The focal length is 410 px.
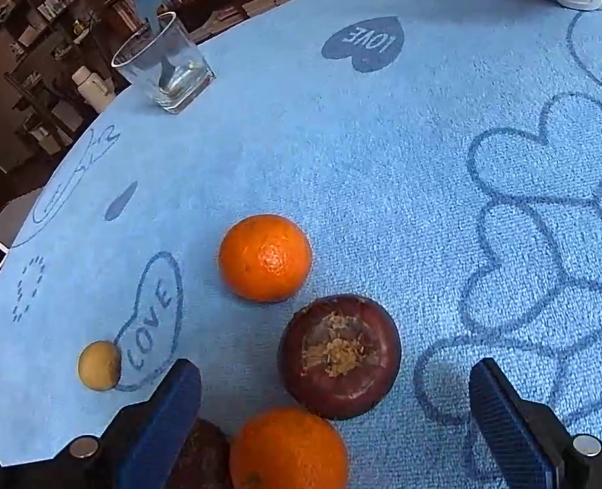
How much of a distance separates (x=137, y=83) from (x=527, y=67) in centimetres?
31.3

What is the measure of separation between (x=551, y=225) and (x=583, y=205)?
0.055 ft

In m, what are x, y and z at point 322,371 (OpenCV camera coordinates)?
(0.007, 0.040, 0.123)

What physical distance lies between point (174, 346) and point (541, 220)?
17.7 cm

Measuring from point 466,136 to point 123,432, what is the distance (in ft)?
0.58

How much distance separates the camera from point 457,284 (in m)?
0.14

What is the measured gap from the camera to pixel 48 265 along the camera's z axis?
0.30 meters

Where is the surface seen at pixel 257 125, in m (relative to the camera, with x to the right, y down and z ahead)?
(-0.029, -0.078, 0.258)

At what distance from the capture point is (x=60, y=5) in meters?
1.96

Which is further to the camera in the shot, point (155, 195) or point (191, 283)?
point (155, 195)

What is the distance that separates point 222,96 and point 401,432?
28.2cm

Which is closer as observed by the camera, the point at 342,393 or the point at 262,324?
the point at 342,393

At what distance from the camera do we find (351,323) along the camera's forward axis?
5.04 inches

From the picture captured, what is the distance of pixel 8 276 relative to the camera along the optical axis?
1.123 ft

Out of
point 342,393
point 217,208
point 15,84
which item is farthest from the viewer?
point 15,84

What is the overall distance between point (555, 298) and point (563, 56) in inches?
5.66

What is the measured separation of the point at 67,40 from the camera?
1.69 metres

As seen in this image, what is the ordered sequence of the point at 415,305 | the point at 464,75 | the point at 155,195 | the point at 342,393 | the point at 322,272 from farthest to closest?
the point at 155,195 > the point at 464,75 > the point at 322,272 > the point at 415,305 > the point at 342,393

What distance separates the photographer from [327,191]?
195mm

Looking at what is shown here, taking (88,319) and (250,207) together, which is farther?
(88,319)

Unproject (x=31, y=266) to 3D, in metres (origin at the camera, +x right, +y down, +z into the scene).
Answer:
(-0.257, 0.019, 0.321)

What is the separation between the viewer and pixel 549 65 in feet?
0.56

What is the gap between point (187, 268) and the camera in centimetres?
21.5
